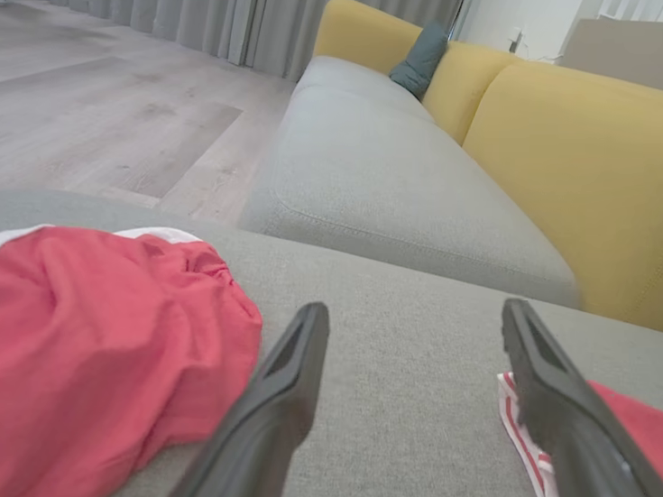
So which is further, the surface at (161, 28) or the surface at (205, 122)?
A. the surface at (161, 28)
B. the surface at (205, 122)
A

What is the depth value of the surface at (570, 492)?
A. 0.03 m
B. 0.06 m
B

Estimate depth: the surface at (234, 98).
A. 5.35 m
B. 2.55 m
B

